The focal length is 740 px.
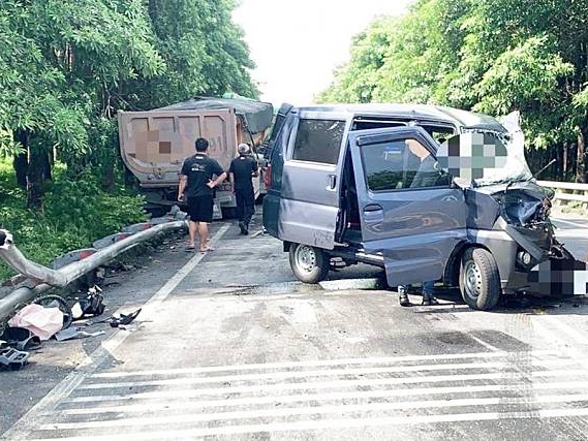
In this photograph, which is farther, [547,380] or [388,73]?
[388,73]

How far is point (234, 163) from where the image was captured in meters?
14.7

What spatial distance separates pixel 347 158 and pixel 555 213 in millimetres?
14502

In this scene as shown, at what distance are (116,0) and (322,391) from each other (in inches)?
345

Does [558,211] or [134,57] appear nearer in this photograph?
[134,57]

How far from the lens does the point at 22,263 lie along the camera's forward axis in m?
6.42

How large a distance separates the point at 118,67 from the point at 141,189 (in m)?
5.04

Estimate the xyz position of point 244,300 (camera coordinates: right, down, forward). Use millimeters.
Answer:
(-576, 924, 8656)

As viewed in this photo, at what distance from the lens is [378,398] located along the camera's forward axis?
5161 mm

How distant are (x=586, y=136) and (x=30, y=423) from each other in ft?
75.3

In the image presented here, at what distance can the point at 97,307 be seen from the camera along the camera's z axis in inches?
315

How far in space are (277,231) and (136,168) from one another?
25.0 ft

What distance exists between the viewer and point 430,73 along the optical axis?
2888 cm

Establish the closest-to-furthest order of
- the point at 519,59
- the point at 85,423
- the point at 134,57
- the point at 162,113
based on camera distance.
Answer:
the point at 85,423 → the point at 134,57 → the point at 162,113 → the point at 519,59

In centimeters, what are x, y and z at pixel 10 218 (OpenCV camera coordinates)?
(-537, -4, 1418)

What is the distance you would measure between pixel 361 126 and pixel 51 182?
9282mm

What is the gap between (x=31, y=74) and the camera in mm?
10144

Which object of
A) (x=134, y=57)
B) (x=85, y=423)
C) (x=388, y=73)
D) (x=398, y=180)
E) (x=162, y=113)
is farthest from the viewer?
(x=388, y=73)

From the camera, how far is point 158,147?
16411mm

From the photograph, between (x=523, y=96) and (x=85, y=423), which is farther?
(x=523, y=96)

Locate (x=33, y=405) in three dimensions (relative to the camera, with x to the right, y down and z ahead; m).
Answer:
(-1.83, 1.30, 5.26)

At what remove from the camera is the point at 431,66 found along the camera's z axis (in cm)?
2844

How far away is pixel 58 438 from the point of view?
4611 millimetres
